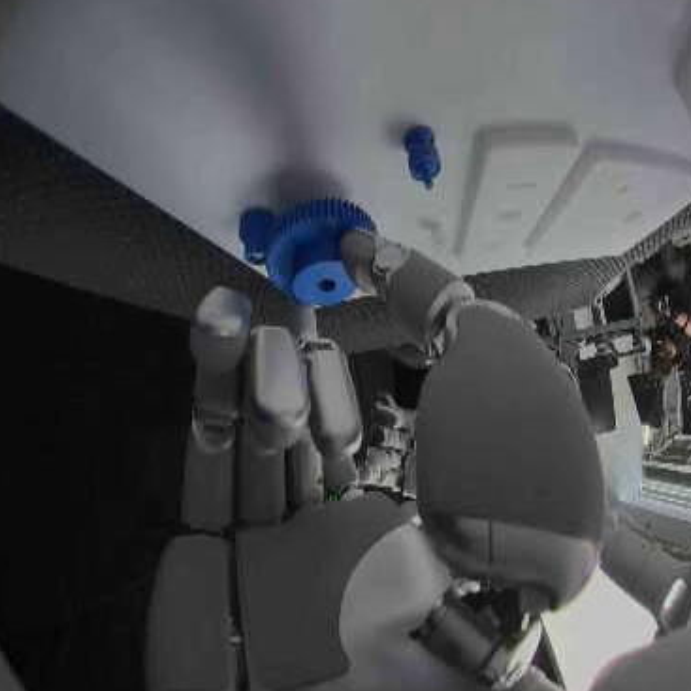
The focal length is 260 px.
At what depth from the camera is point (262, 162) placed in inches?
3.97

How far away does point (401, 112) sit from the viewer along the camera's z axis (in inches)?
3.26

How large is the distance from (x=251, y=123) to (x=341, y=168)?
0.150 feet

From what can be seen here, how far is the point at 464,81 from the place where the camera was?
6.7 centimetres

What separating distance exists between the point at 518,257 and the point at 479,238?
0.072m

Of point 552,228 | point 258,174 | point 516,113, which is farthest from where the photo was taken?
point 552,228

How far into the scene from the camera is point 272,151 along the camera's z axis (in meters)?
0.096

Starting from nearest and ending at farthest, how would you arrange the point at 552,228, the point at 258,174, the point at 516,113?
the point at 516,113, the point at 258,174, the point at 552,228

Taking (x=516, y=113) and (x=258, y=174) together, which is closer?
(x=516, y=113)

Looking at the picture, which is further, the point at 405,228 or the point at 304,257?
the point at 405,228

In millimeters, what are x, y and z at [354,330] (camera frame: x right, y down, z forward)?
(16, -21, 438)

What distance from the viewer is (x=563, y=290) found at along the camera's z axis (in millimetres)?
311

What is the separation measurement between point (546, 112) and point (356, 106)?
0.272 ft

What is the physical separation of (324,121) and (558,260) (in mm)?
269

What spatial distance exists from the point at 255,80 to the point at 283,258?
0.067 meters

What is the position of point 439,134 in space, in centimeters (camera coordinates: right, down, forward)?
(4.0, -7.5, 9.2)

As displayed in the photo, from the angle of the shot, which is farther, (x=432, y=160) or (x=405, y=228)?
(x=405, y=228)

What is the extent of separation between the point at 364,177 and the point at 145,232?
0.138 meters

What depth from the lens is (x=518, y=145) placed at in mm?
85

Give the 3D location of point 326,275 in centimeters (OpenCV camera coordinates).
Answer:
(-0.9, -2.7, 12.3)

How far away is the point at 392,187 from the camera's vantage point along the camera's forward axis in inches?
4.91

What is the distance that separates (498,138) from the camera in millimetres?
86

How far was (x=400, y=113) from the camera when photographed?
0.274 ft
